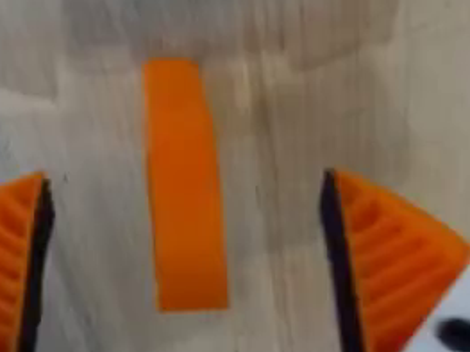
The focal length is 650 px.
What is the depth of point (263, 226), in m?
0.28
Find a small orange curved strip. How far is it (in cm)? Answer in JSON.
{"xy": [183, 177], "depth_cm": 17.0}
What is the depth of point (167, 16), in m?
0.23
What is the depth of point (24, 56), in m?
0.23
